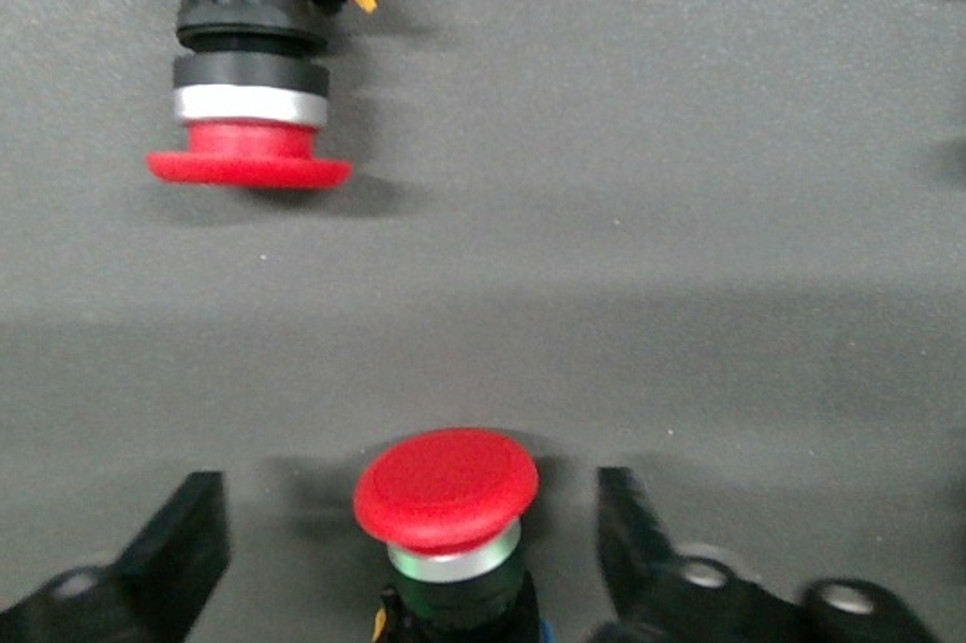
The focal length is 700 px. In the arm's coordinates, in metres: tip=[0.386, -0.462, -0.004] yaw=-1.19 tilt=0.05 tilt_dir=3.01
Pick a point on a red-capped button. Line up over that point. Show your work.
Red-capped button: at (446, 491)
Spot straight below the gripper: (414, 520)
Offset right in the image: about 0.008 m
Offset up in the image: about 0.017 m
Image right, in the arm's axes = (cos(yaw), sin(yaw)) = (cos(-1.19), sin(-1.19)) = (0.372, -0.928)
Image up, in the arm's axes = (-sin(yaw), cos(yaw)) = (0.928, 0.372)
Move = offset right * image right + offset up * image up = 0.008 * (0.372, -0.928) + 0.017 * (0.928, 0.372) = (0.019, -0.001) m
Target = tip + move = (0.386, -0.462) + (0.019, -0.001) = (0.405, -0.463) m
Length of the move = sqrt(0.019^2 + (-0.001)^2) = 0.019 m
Already lined up (within 0.02 m)? 0.019 < 0.02, so yes
